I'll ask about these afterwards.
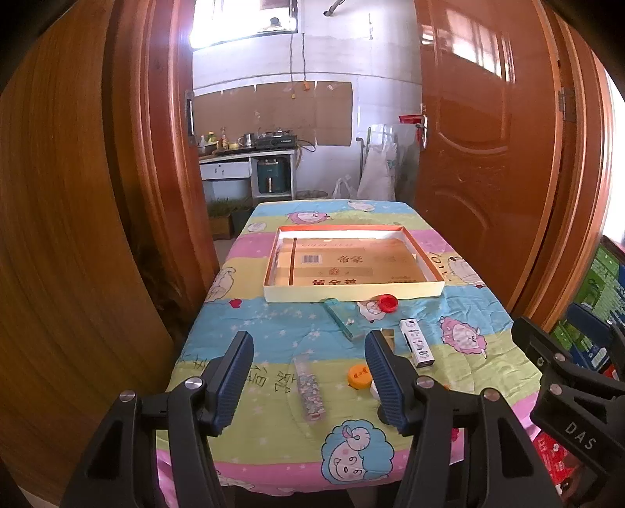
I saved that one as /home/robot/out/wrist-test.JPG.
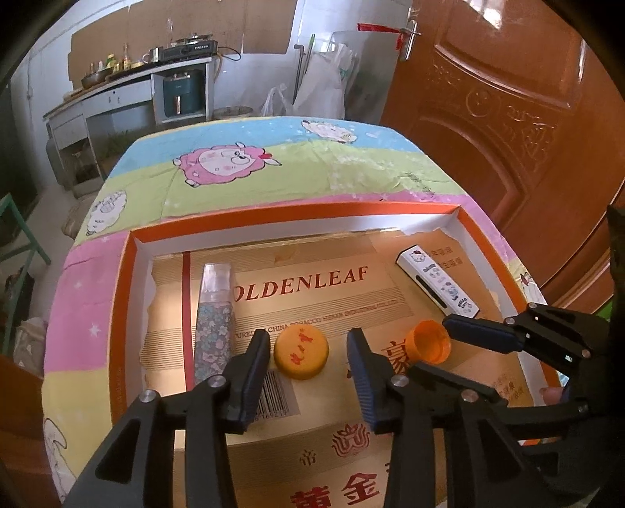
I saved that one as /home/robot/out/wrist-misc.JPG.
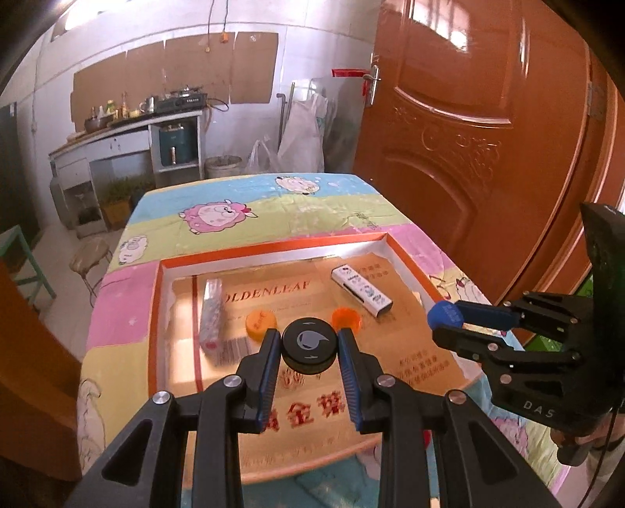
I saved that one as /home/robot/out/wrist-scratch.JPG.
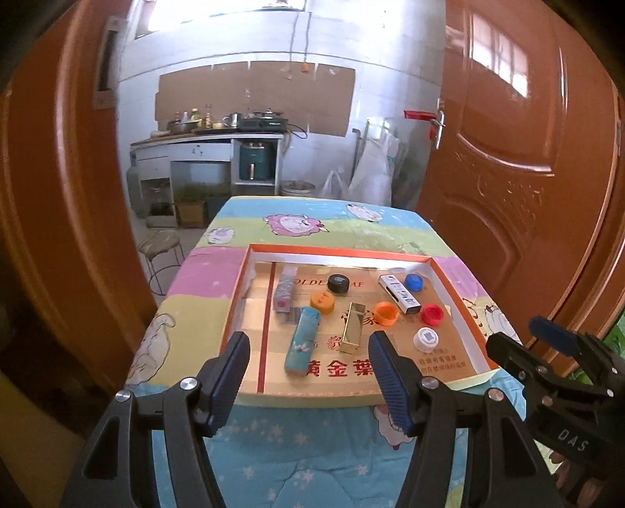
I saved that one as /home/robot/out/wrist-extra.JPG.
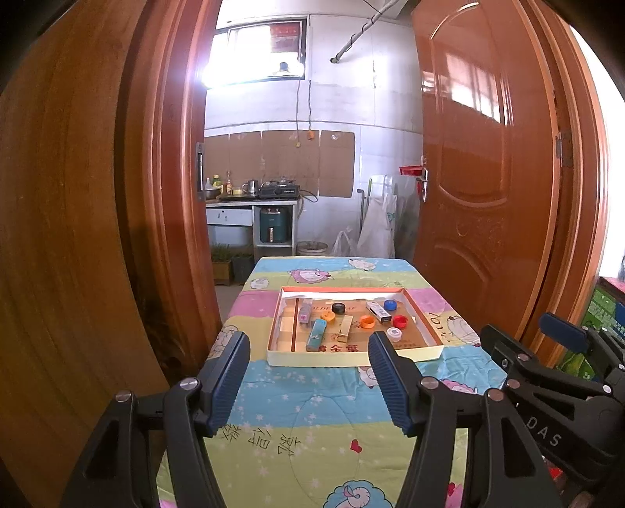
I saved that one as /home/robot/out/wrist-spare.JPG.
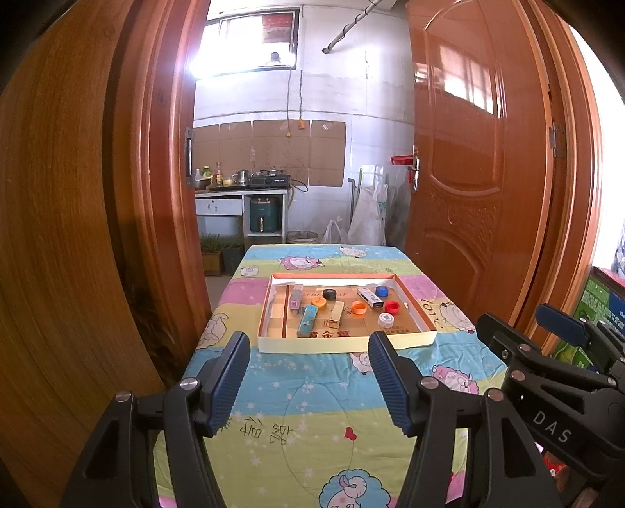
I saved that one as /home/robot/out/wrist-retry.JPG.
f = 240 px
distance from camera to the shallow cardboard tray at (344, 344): 35.5 centimetres
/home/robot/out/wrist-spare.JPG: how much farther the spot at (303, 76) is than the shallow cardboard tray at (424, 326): 135.2 centimetres
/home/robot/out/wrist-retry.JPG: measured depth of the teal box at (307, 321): 41.5 centimetres
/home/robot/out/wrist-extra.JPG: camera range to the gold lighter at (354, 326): 26.3 centimetres
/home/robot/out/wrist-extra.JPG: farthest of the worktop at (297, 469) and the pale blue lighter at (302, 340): The pale blue lighter
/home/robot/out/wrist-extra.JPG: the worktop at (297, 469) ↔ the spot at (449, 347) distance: 22.4 centimetres
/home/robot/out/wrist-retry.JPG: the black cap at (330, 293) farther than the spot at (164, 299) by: 20.3 centimetres
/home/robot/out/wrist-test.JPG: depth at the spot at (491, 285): 64.0 centimetres
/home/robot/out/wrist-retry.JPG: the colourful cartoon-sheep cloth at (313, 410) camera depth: 26.6 centimetres
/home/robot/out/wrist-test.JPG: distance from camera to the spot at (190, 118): 29.9 centimetres
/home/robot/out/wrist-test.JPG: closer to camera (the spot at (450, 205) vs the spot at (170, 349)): The spot at (170, 349)
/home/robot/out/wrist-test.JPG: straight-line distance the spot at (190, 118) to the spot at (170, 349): 36.7 centimetres
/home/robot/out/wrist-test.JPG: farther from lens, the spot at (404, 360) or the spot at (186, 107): The spot at (186, 107)
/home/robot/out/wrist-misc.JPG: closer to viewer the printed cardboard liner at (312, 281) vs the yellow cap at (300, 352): The yellow cap
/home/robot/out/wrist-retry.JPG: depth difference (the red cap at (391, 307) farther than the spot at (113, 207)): 25.1 centimetres
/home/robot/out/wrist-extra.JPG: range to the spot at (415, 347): 25.4 centimetres
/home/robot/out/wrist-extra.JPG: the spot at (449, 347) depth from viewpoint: 25.5 centimetres
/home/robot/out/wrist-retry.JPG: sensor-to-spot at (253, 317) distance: 43.8 centimetres
